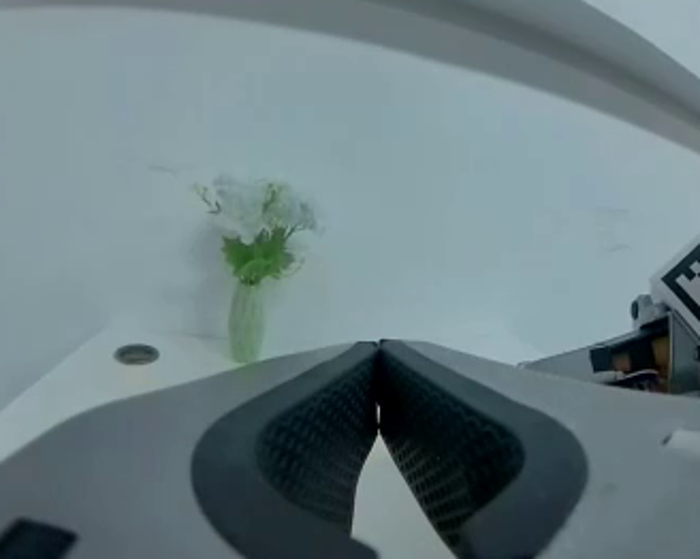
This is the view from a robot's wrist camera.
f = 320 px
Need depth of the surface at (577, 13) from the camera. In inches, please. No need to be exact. ~17 inches
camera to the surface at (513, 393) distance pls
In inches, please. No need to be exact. ~3 inches
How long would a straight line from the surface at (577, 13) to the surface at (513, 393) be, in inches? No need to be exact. ~32 inches
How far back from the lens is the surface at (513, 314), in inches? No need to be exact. ~28 inches
